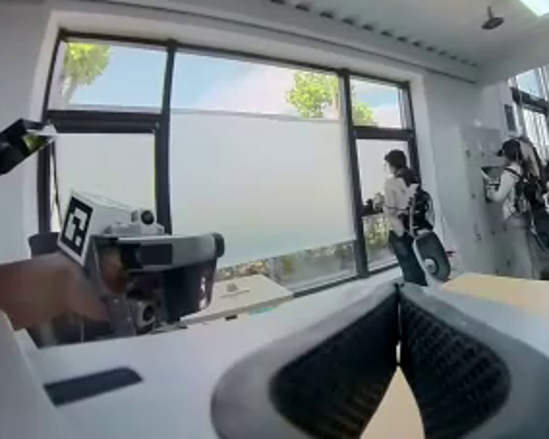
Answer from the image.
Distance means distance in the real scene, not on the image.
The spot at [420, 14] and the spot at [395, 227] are 202 cm apart.
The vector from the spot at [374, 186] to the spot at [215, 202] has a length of 155 cm.
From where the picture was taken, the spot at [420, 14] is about 199 cm away.
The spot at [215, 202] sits 251 cm from the camera.
